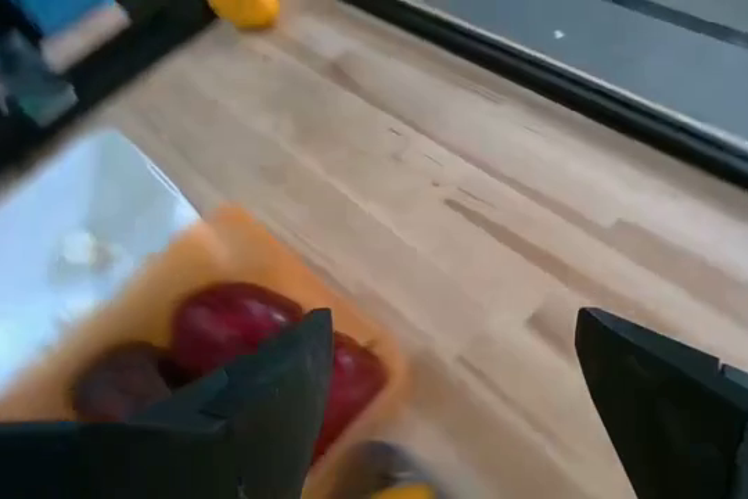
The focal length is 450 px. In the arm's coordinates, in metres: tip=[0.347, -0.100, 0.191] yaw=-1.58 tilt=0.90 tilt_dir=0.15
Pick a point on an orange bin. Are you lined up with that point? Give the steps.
Orange bin: pixel (226, 250)
Where the gripper would land, going straight down: (504, 438)
Offset right in the image ~ -0.190 m
Offset up in the image ~ 0.128 m
Image right, in the arm's axes = (cos(yaw), sin(yaw)) = (cos(-1.58), sin(-1.58)) = (-0.009, -1.000)
Image up, in the arm's axes = (-sin(yaw), cos(yaw)) = (1.000, -0.009)
Move = offset right * image right + offset up * image up = -0.190 * (-0.009, -1.000) + 0.128 * (1.000, -0.009) = (0.130, 0.189) m
Goal = tip + move = (0.347, -0.100) + (0.130, 0.189) = (0.477, 0.089) m
Length of the move = sqrt(0.130**2 + 0.189**2) = 0.229 m
Lined up (within 0.02 m)? 0.229 >= 0.02, so no
